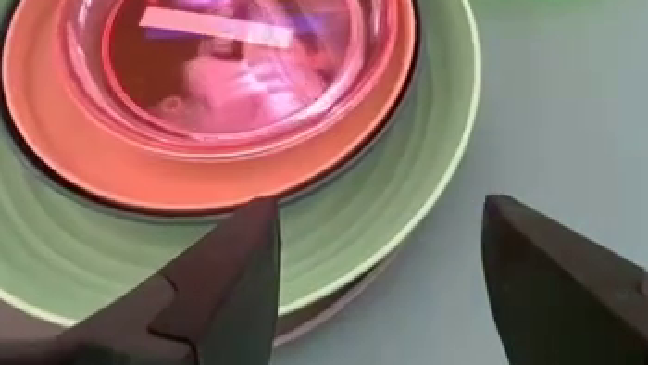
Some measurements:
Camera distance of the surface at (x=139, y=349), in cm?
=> 5.9
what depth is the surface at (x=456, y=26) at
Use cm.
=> 26.3
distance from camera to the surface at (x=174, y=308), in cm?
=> 6.8
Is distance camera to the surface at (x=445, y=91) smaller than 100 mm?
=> no
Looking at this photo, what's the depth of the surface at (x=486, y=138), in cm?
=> 28.2
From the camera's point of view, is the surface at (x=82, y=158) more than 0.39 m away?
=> no
